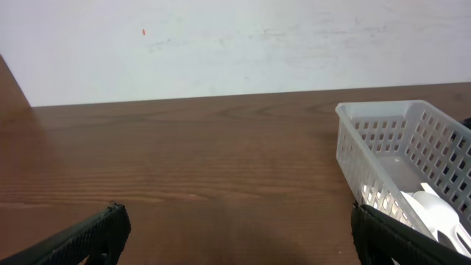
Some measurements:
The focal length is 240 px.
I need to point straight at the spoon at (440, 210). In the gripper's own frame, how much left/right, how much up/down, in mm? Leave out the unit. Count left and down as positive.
[-226, 121]
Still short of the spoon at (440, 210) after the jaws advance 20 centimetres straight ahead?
Nope
